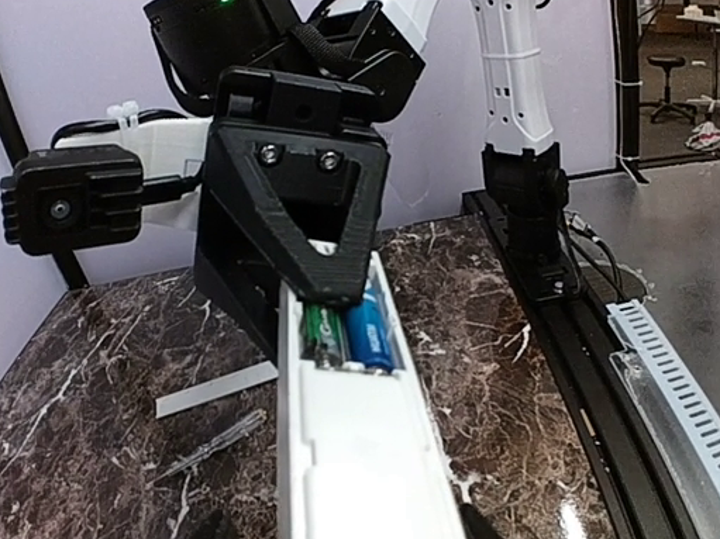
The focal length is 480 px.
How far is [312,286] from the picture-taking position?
11.9 cm

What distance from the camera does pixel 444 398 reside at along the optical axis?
1.358 feet

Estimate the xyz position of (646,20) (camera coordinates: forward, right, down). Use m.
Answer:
(0.590, 0.446, -0.382)

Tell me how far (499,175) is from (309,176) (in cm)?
38.0

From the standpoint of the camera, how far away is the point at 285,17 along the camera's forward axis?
9.28 inches

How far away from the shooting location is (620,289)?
0.484 meters

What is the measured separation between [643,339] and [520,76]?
0.914 ft

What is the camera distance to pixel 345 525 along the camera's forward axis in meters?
0.068

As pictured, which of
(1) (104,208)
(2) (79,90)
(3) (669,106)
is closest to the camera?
(1) (104,208)

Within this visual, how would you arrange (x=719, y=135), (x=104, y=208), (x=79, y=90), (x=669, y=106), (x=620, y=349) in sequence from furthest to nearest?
1. (x=669, y=106)
2. (x=719, y=135)
3. (x=79, y=90)
4. (x=620, y=349)
5. (x=104, y=208)

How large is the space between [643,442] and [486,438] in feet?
0.429

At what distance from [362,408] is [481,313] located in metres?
0.436

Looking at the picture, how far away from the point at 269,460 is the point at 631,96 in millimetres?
729

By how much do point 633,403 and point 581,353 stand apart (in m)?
0.074

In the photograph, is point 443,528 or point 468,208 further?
point 468,208

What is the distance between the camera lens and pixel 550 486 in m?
0.315

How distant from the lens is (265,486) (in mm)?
365

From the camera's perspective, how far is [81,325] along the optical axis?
0.641m

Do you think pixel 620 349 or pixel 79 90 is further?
pixel 79 90

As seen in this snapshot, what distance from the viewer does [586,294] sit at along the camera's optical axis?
489 mm

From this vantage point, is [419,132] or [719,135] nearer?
[419,132]

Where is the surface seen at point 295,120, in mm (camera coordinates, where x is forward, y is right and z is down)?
(173, -24, -55)

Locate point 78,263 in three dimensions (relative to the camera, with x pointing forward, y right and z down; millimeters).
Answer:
(802, -528, -12)
